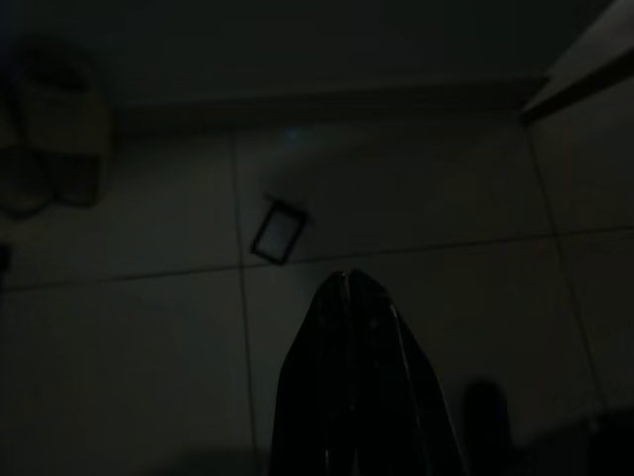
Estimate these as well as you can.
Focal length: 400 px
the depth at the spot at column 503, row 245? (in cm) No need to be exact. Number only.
76
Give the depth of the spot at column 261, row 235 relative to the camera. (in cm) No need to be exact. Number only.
71
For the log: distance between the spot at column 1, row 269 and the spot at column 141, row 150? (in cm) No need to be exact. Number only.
31
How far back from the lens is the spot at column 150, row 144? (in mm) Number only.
751
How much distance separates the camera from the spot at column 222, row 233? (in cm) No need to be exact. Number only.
70
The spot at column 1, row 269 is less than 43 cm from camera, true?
No.
